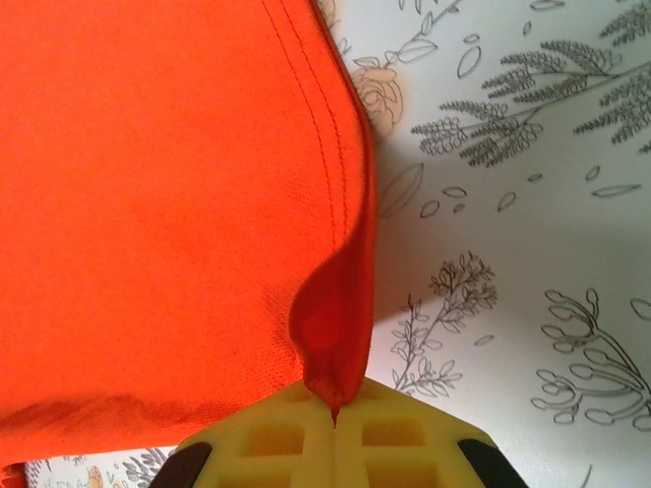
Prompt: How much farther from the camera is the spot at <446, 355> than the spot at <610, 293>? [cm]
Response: 2.3 centimetres

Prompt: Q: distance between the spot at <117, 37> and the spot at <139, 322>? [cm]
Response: 13.6 centimetres

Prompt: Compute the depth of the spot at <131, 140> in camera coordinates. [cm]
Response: 18.3 centimetres

